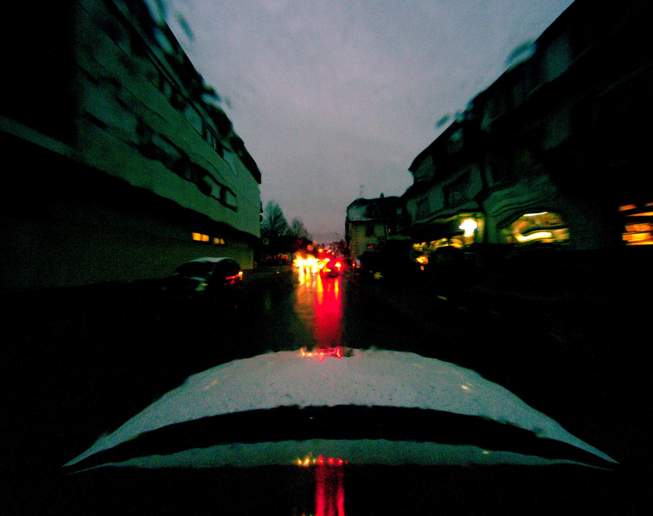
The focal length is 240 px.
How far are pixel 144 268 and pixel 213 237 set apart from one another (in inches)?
270

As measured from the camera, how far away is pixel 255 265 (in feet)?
96.7

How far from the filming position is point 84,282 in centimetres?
712

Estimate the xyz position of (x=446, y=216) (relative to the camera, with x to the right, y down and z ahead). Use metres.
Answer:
(6.97, -2.37, 14.70)

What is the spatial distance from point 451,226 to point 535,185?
628cm

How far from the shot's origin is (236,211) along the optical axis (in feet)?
60.6

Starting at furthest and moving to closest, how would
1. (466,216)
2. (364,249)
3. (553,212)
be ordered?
(364,249), (466,216), (553,212)

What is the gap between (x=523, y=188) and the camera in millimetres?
10474

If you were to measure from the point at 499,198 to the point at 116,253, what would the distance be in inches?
637

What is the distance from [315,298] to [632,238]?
36.9 ft

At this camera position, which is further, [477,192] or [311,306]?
[477,192]

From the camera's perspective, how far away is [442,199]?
56.2ft

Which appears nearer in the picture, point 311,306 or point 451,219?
point 311,306

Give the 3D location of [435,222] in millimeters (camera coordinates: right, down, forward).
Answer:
(7194, -2331, 16840)

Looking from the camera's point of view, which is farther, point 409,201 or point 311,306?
point 409,201

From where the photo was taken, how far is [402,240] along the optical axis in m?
32.8

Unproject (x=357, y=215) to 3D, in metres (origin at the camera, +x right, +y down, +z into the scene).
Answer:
(3.81, -5.73, 34.79)

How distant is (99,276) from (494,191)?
16.5 m

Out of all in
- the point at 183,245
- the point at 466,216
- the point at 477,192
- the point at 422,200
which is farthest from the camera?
the point at 422,200

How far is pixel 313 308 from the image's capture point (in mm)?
7450

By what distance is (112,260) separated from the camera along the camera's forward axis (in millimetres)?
8149

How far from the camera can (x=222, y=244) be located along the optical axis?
703 inches

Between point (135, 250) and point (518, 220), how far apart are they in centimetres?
1605
